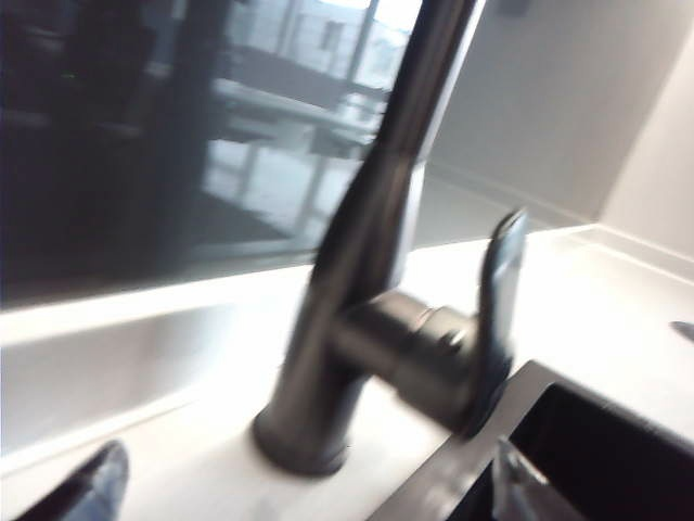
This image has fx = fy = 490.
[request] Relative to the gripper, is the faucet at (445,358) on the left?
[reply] no
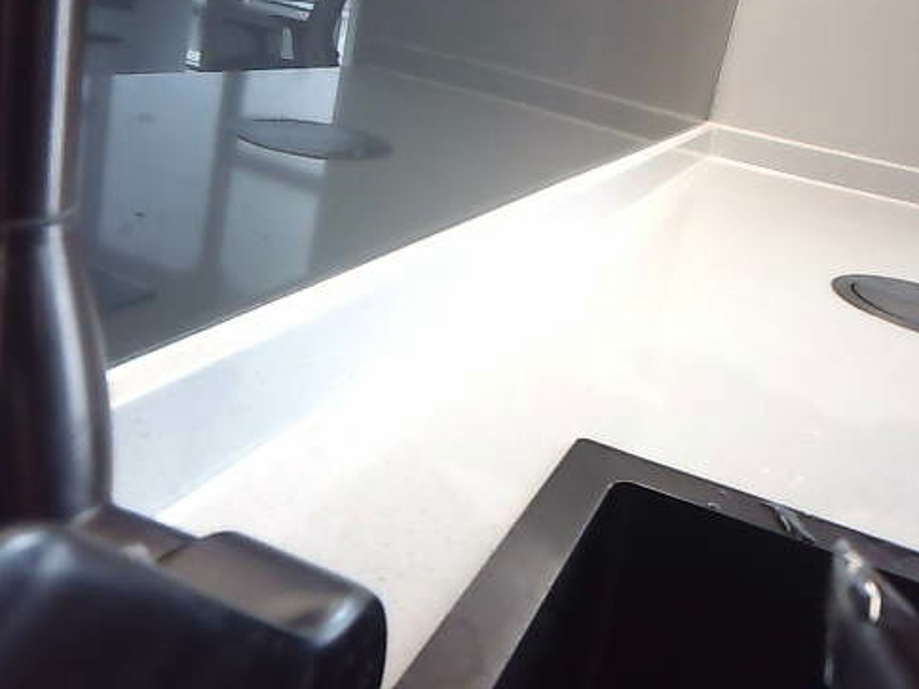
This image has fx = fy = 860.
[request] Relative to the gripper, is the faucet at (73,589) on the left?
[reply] yes
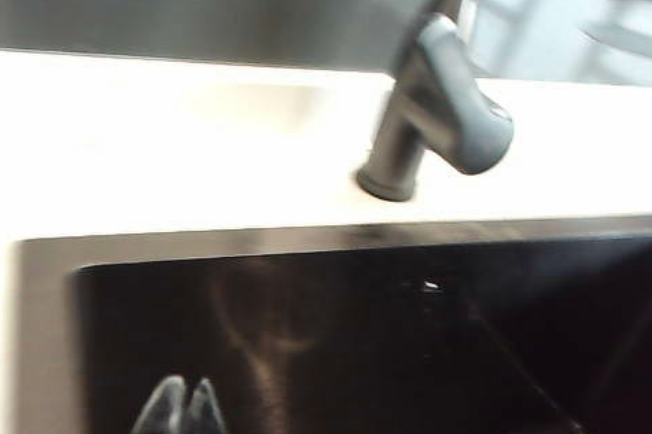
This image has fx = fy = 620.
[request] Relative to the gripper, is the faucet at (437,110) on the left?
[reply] no
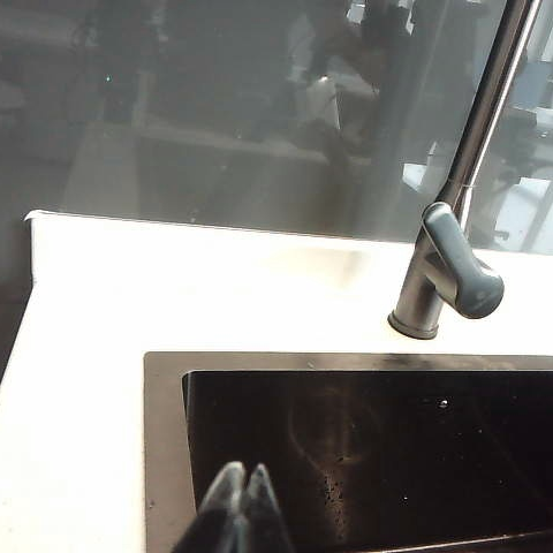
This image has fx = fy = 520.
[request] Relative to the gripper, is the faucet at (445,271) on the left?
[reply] no
